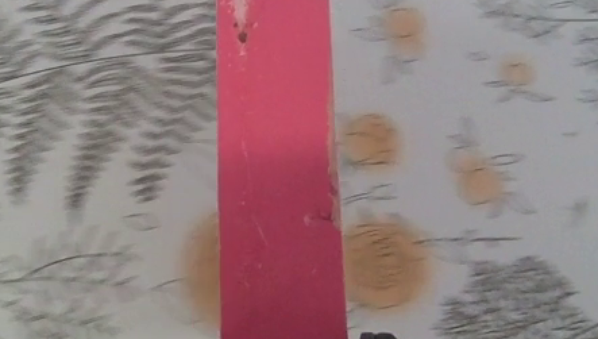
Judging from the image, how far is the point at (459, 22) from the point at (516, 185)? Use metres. 0.059 metres
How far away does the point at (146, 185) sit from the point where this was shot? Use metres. 0.177 metres
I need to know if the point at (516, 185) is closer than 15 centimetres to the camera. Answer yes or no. No
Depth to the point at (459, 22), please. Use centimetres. 20.7 centimetres
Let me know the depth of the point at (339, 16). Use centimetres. 20.1 centimetres
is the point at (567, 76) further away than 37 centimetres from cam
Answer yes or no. No
